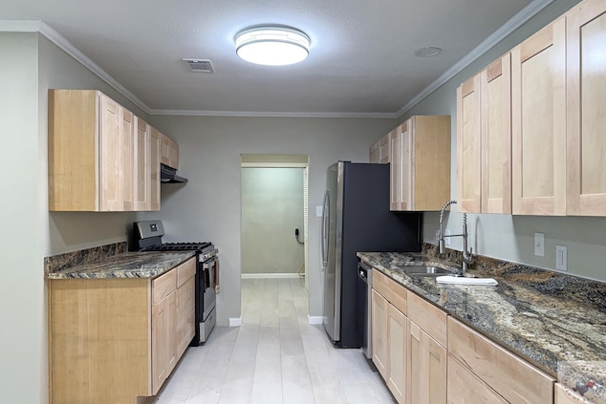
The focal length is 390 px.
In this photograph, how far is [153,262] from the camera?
9.86 feet

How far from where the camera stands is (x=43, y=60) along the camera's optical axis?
249 cm

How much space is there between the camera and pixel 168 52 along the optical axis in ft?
9.40

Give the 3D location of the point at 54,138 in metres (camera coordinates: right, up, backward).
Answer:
(-1.60, 0.41, -2.53)

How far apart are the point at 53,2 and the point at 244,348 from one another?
3.14m

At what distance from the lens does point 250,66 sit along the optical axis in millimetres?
3124

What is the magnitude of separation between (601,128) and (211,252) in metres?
3.59

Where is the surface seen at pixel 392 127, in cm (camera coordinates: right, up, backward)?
(109, 91, -476)

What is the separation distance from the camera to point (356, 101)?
13.8ft

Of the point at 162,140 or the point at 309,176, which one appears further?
the point at 309,176

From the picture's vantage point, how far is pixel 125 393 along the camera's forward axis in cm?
253

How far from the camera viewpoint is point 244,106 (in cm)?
436

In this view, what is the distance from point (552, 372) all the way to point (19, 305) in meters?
2.78

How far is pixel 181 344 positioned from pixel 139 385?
2.57ft

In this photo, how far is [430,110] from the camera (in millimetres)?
3748

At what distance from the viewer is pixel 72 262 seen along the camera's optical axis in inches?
110

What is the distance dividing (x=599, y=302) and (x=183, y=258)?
2.90m

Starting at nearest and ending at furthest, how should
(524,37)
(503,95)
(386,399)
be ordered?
(503,95), (524,37), (386,399)

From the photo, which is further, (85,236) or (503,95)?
(85,236)

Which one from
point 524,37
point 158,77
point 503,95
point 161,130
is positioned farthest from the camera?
point 161,130

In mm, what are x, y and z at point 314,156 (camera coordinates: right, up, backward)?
(144, 550, -4693)

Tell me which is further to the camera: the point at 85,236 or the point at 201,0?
the point at 85,236

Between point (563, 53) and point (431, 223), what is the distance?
2.35m
